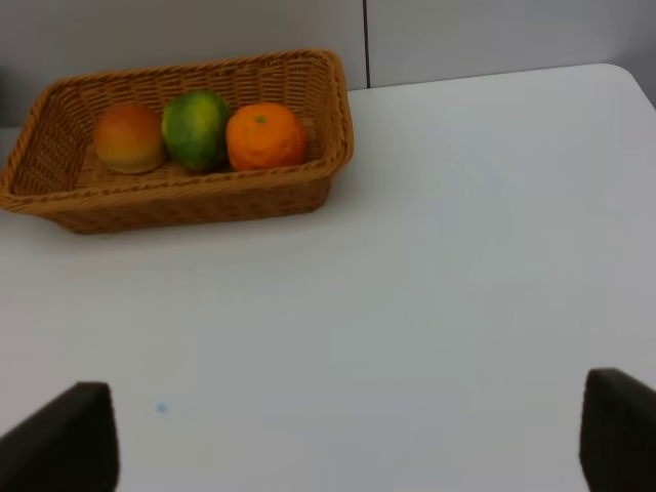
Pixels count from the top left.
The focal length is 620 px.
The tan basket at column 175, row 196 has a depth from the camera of 48.1 cm.
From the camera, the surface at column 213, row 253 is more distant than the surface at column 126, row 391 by 8.5 cm.
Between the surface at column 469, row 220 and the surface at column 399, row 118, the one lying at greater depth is the surface at column 399, row 118.
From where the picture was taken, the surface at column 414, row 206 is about 54.1 cm away.
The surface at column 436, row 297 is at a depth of 47.0 cm.
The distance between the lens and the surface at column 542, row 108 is 61.8 cm.
